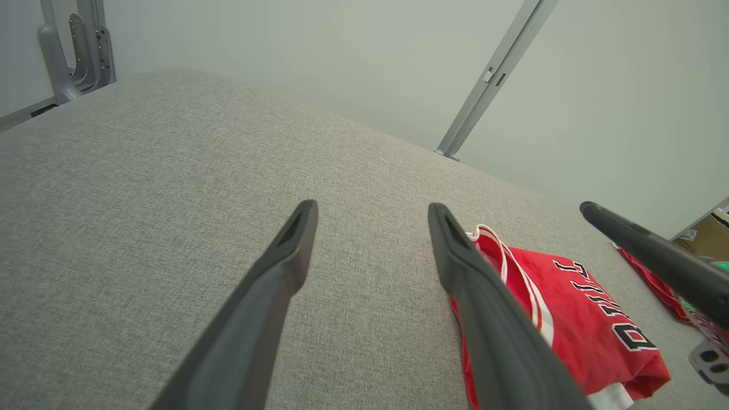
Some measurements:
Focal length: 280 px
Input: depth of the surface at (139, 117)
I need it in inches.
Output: 10.8 in
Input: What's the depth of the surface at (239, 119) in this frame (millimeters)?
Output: 329 mm
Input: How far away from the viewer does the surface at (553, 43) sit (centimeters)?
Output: 60.5 cm
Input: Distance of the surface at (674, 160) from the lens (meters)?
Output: 0.737 m
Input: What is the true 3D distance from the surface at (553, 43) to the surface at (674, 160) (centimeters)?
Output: 52.5 cm
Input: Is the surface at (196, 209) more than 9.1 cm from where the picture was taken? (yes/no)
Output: yes
